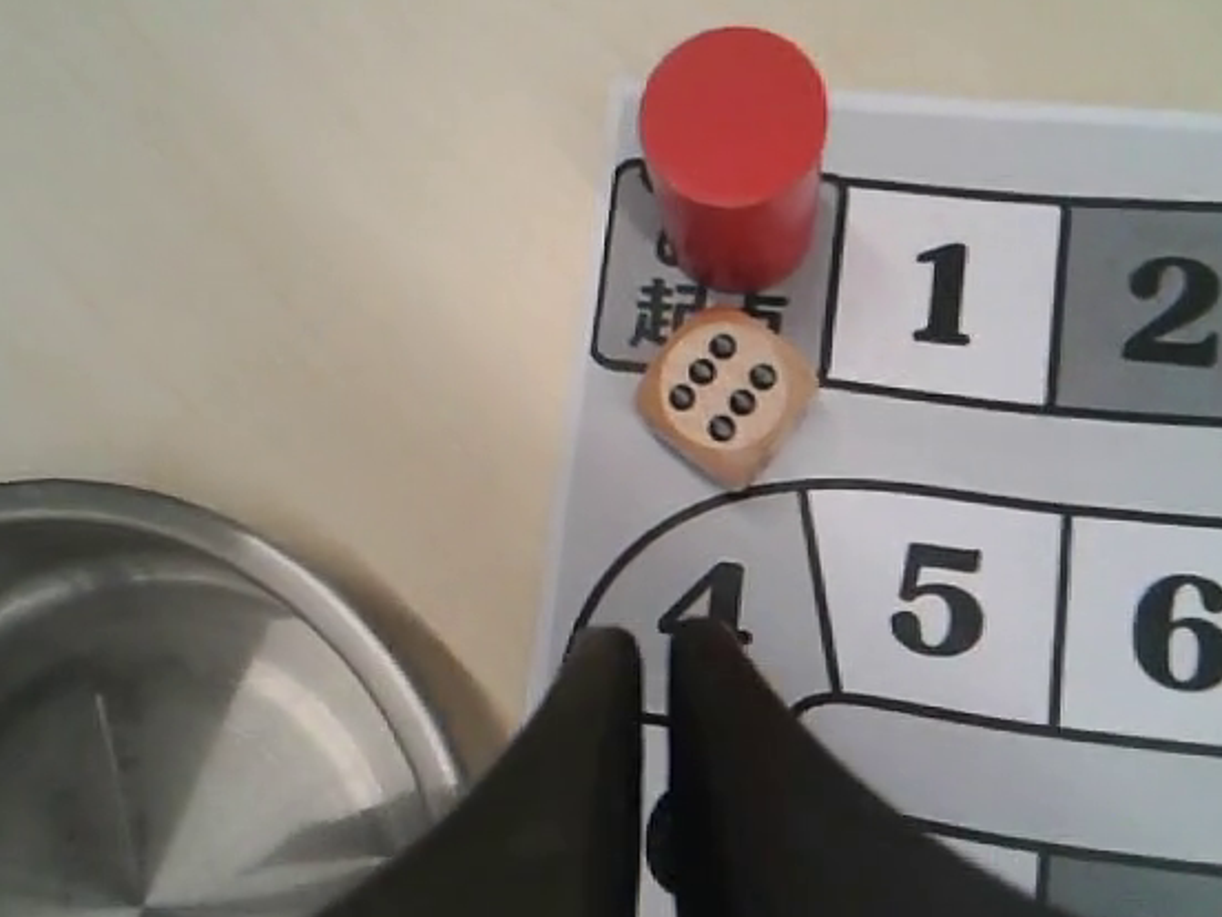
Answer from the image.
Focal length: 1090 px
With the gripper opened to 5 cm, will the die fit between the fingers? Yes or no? Yes.
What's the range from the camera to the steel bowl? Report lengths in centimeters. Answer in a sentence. Along the camera's viewing axis, the steel bowl is 20.5 cm out.
